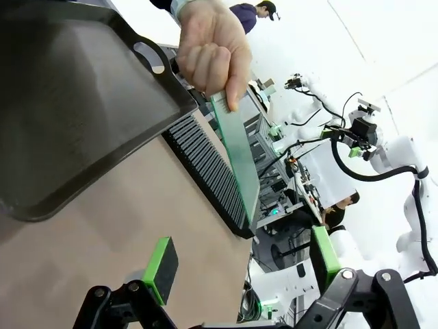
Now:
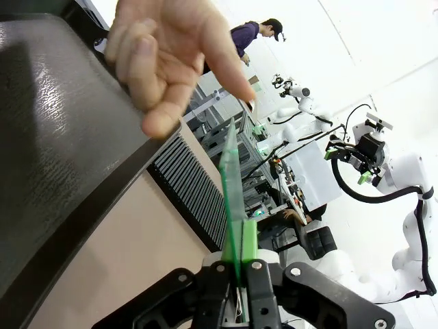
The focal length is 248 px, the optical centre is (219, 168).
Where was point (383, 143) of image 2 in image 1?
[375, 125]
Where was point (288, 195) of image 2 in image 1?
[303, 194]
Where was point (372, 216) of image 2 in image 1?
[388, 216]
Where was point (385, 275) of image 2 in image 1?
[389, 255]
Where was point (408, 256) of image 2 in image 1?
[411, 238]
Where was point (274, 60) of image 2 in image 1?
[289, 64]
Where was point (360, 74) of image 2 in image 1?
[373, 75]
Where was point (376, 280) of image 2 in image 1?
[379, 258]
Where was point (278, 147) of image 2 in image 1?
[292, 145]
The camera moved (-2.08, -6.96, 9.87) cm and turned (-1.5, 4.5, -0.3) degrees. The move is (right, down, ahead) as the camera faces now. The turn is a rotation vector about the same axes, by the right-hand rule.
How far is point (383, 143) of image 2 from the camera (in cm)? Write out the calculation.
Same point in image 1: (375, 125)
Lens distortion: too large to triangulate
Depth ≈ 51.1 cm
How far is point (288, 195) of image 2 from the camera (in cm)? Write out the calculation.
Same point in image 1: (303, 194)
Lens distortion: too large to triangulate
Depth ≈ 240.1 cm
